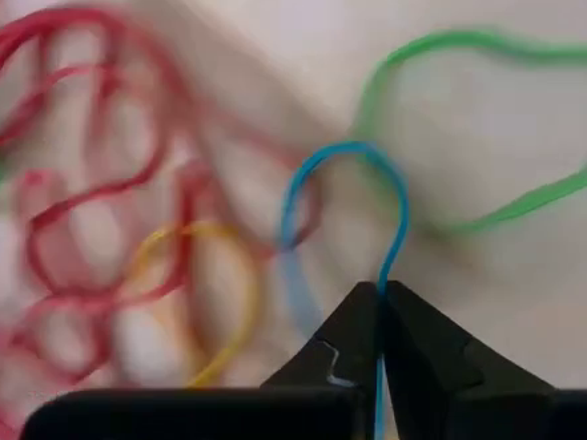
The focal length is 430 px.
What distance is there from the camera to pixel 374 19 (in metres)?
0.103

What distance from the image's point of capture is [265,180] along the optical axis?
0.111m

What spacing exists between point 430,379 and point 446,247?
4.6cm

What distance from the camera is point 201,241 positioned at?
0.377ft

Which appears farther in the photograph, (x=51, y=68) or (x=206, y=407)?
(x=51, y=68)

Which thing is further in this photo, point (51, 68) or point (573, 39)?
point (51, 68)

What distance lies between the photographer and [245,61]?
110 millimetres

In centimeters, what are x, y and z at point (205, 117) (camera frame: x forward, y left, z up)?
(11.3, 2.2, 2.6)

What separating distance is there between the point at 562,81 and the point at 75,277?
133mm

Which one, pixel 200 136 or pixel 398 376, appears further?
pixel 200 136

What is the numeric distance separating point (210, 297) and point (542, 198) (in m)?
0.086

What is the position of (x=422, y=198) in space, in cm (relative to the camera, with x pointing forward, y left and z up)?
(10.2, -3.2, 0.5)

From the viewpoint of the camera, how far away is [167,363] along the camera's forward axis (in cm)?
11.9

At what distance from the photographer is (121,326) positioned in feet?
0.397

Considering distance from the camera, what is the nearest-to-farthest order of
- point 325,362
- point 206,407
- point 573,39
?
point 206,407
point 325,362
point 573,39

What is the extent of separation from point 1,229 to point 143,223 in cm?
4.1

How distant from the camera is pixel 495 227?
0.099 m

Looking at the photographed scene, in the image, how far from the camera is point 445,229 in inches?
4.00

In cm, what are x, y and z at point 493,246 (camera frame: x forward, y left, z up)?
(9.9, -4.8, -0.6)

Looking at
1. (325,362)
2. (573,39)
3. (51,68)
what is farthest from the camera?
(51,68)

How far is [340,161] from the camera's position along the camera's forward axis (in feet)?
0.348

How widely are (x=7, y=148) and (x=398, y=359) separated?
11.5cm

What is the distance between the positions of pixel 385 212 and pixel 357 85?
3.2 cm
